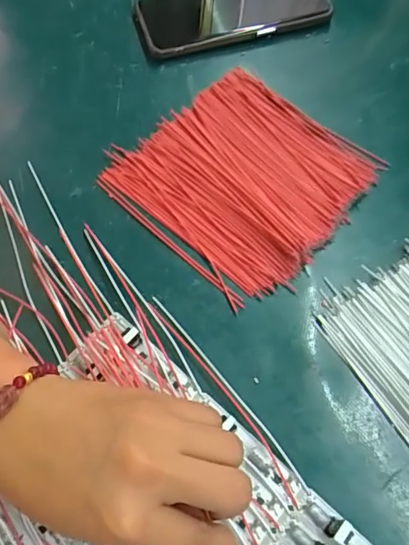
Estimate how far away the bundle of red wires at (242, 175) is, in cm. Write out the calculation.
Opposite edges: (113, 146), (274, 292)
True size ~ 15.7 cm
Size in the image = sqrt((274 - 113)**2 + (292 - 146)**2) = 217 px
Focal length ~ 480 px
Depth = focal length * true size / size in the image = 480 * 15.7 / 217 = 34.7 cm
